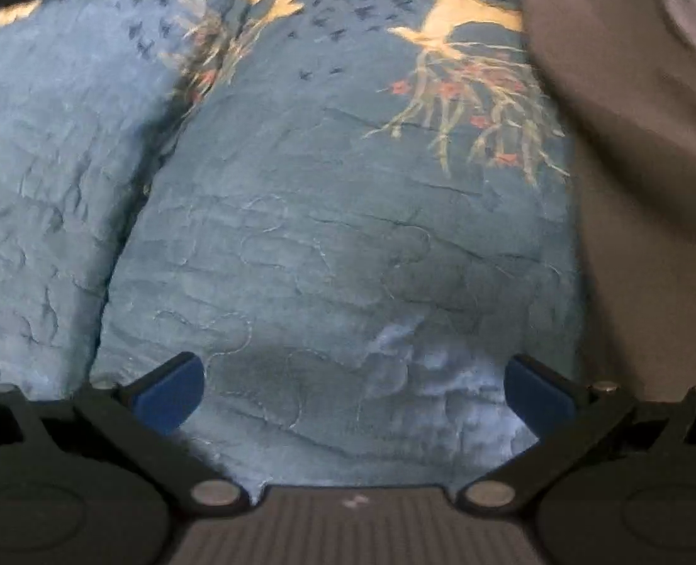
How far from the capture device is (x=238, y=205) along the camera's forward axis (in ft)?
0.77

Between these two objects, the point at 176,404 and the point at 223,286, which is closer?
the point at 176,404

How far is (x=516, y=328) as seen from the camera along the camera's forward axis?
0.21 m

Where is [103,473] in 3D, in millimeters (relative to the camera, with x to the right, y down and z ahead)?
(-37, 30, 60)

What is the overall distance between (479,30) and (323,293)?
0.706 feet

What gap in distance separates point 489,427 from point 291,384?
9.3cm

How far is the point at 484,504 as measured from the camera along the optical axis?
5.8 cm

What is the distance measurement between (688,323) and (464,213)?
0.14m

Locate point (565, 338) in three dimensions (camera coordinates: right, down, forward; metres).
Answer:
(0.108, 0.030, 0.214)

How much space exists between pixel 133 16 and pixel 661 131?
1.190 ft

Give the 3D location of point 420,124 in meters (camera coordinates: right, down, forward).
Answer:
(0.040, -0.088, 0.249)

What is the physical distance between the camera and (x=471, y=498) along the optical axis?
2.35 inches

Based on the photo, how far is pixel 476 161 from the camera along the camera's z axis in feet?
0.80

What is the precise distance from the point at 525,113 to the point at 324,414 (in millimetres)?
207

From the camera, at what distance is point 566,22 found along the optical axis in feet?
0.85

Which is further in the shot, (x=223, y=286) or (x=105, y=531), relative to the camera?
(x=223, y=286)

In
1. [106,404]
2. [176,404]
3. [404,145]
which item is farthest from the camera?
[404,145]

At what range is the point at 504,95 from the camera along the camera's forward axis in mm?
261

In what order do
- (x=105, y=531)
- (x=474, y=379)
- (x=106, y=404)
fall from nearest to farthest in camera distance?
1. (x=105, y=531)
2. (x=106, y=404)
3. (x=474, y=379)

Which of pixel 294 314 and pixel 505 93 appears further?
pixel 505 93

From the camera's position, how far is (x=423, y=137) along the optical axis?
24.6 cm

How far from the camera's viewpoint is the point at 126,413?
0.08m
